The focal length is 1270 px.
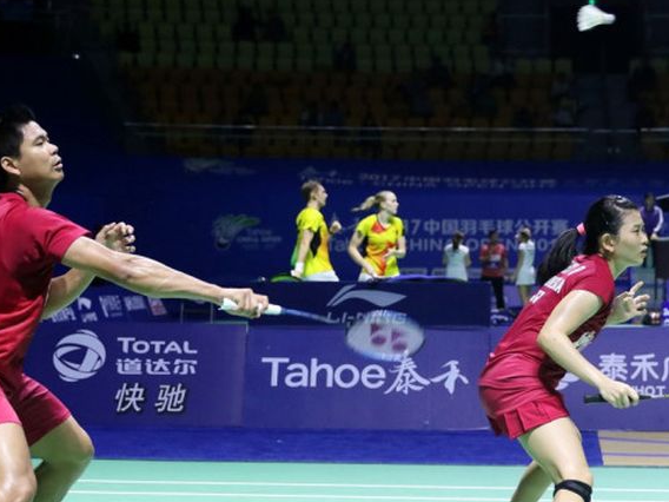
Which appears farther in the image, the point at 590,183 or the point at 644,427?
the point at 590,183

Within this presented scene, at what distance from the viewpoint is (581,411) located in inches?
381

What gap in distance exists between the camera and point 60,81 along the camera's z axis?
56.1ft

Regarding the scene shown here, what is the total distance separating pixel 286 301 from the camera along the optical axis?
1143 cm

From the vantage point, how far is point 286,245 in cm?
1694

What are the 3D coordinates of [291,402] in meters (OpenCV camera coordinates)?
(-0.33, 1.16, 9.71)

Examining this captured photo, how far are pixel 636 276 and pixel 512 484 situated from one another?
795cm

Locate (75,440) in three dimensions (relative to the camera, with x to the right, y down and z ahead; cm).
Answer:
(-87, 63, 426)

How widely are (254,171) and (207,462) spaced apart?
9134mm

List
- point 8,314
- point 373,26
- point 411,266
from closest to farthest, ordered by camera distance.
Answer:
point 8,314
point 411,266
point 373,26

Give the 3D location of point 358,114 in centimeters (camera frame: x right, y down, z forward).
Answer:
(36, -203, 1898)

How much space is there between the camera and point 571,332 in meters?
4.40

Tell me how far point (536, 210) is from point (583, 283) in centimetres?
1248

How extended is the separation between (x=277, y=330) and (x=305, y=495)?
267 centimetres

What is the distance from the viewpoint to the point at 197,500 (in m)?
7.03

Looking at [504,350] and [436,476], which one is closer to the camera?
[504,350]

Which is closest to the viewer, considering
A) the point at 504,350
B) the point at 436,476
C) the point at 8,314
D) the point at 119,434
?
the point at 8,314

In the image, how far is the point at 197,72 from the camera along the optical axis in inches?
777

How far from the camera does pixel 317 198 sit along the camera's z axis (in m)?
11.3

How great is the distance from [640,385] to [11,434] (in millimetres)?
6822

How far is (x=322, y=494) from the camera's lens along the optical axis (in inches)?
286

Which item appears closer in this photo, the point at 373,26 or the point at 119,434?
the point at 119,434

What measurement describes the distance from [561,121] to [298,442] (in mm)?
10677
